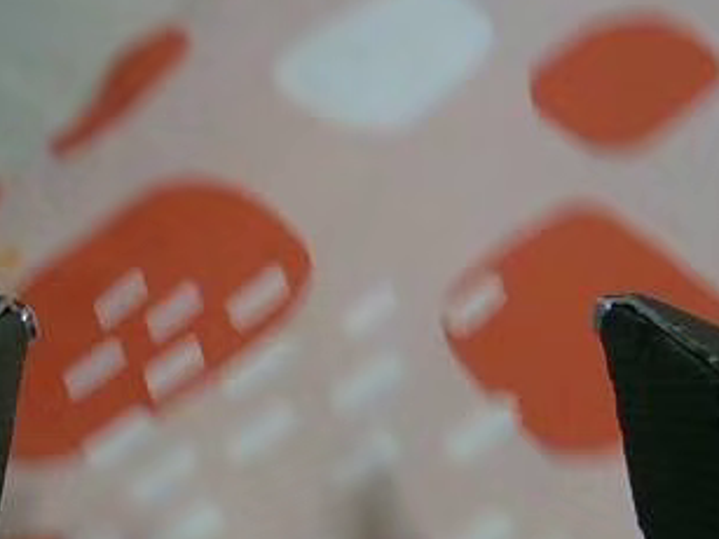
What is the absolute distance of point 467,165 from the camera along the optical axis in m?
0.231

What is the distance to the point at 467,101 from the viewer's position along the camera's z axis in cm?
24.0

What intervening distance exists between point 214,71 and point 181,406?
4.04 inches

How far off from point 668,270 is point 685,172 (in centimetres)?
2.7

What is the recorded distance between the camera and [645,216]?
0.220 metres

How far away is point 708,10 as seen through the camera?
248 millimetres

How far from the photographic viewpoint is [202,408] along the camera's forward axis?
21.0 centimetres

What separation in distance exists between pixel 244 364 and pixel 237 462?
0.023 meters

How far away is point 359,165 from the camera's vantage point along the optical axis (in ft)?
0.768

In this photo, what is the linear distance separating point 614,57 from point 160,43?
5.28 inches

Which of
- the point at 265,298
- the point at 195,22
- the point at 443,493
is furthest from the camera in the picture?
the point at 195,22

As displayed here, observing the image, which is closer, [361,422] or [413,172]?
[361,422]

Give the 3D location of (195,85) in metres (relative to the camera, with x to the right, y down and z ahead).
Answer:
(-0.046, -0.052, 0.263)

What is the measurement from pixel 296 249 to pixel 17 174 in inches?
4.37

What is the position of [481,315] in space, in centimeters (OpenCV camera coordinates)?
(2.7, 1.0, 21.1)

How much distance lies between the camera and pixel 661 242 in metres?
0.217

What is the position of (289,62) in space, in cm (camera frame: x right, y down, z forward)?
(-1.9, -5.7, 25.7)

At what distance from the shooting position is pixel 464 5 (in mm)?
257

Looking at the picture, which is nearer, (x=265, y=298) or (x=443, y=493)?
(x=443, y=493)

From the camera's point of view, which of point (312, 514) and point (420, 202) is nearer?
point (312, 514)

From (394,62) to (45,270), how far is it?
108 millimetres

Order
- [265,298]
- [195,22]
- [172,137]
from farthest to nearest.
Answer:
[195,22], [172,137], [265,298]

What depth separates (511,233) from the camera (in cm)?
22.0
